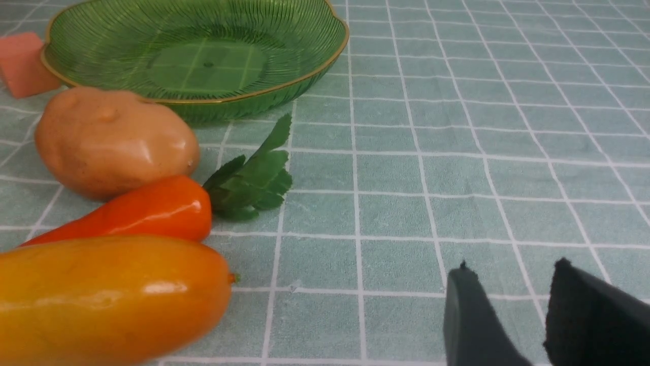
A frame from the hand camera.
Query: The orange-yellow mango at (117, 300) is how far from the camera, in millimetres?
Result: 190
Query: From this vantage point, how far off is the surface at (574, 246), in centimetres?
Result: 28.0
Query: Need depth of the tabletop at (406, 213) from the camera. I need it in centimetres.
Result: 29.6
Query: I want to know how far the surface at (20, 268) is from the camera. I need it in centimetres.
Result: 18.8
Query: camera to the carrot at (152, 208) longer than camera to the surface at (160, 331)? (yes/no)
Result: Yes.
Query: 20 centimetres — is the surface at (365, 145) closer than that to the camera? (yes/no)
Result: No.
